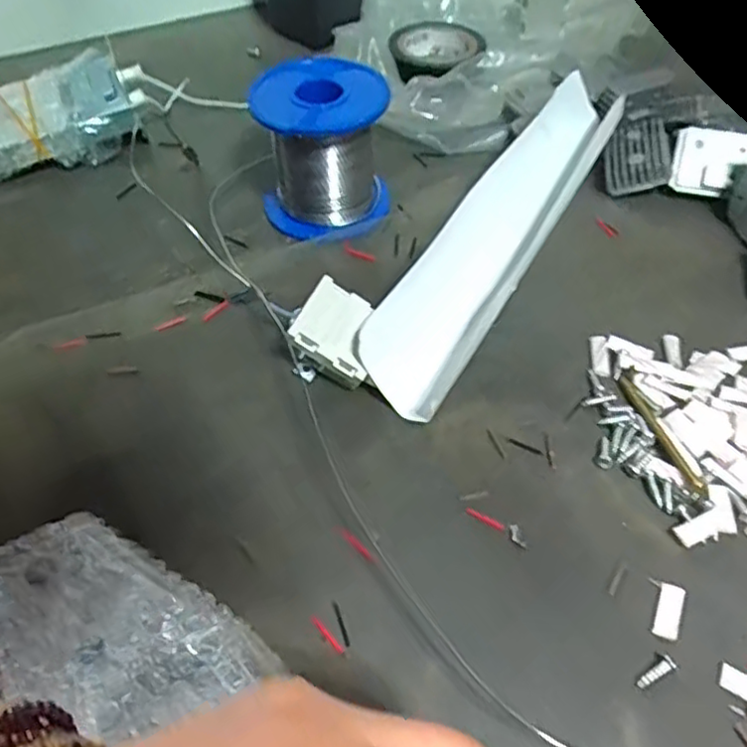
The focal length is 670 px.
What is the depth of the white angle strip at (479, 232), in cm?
31.5
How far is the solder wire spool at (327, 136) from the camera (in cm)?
33.2
